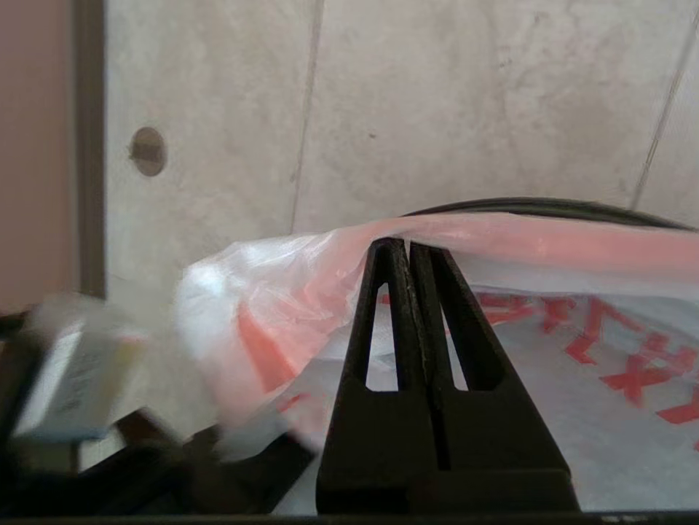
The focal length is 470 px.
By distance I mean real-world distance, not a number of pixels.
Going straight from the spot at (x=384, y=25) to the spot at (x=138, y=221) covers 15.9 inches.
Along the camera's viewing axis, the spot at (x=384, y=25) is 16.1 inches out.
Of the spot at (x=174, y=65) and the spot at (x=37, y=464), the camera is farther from the spot at (x=174, y=65).
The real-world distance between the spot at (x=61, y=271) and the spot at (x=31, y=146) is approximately 6.6 inches.
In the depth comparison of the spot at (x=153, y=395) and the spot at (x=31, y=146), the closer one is the spot at (x=31, y=146).
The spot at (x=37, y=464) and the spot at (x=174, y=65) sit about 19.1 inches from each other.
